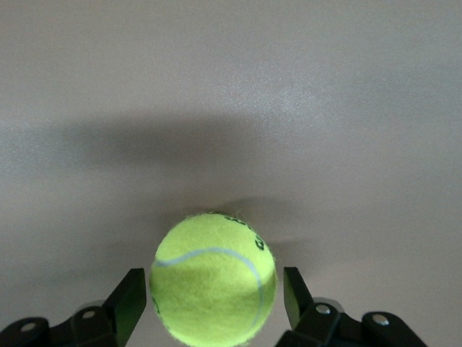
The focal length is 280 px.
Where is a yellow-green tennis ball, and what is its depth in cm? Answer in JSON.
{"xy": [214, 280], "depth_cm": 12.4}
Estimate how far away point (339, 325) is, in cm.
10.2
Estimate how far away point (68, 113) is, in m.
0.165
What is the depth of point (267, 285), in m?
0.133
